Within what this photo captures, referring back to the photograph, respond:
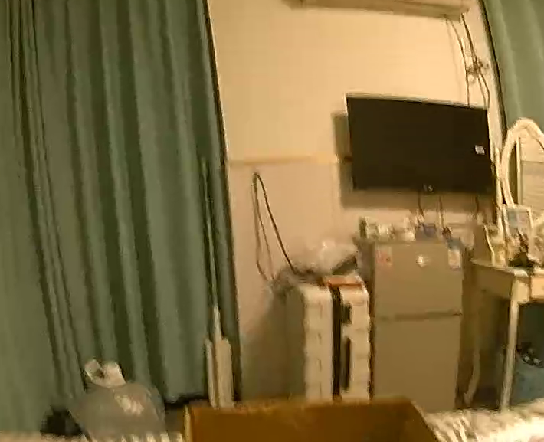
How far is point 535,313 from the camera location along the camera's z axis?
2.083 meters

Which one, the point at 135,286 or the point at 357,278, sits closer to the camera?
the point at 357,278

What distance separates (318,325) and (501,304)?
92.8 cm

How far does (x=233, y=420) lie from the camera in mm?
379

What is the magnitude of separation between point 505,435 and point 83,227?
6.614 feet

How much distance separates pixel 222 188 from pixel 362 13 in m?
1.146

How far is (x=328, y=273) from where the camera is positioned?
1.797 m

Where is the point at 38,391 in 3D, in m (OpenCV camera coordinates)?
(-1.028, 0.728, 1.799)

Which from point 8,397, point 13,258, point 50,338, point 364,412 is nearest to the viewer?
point 364,412

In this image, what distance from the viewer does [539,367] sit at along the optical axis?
5.836 ft

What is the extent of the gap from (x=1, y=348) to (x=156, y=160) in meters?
1.087

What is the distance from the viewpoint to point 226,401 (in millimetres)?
2126

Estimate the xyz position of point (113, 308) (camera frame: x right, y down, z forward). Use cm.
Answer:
(-75.4, 40.5, 212.2)

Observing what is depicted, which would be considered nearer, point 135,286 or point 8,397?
point 8,397

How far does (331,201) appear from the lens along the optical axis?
7.043ft

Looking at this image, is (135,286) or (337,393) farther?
(135,286)

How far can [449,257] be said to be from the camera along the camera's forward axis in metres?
1.813

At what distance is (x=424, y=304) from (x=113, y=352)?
4.772ft

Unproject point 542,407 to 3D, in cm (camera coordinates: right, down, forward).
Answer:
(41.1, 23.4, 57.2)

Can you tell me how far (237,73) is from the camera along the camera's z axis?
214.8 cm

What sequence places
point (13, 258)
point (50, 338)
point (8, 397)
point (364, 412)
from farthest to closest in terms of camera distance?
point (50, 338) → point (13, 258) → point (8, 397) → point (364, 412)

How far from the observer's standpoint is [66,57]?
208.6 cm

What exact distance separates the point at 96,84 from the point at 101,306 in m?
1.084
